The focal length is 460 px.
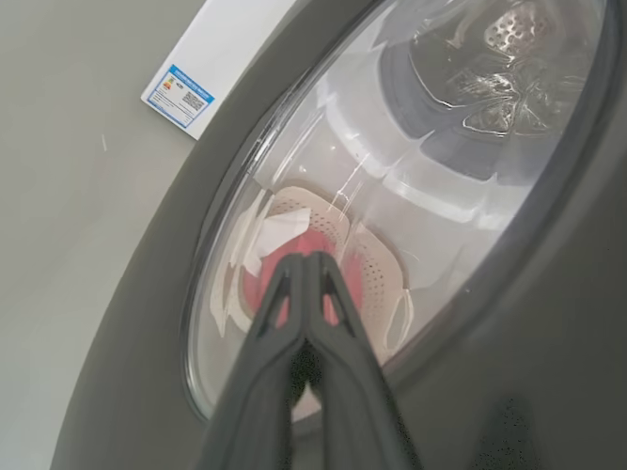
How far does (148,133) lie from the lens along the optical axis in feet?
2.426

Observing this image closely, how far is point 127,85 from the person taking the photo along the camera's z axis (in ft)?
2.385

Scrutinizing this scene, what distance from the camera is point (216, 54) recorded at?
55.6 cm

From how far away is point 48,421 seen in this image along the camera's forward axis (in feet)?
1.838
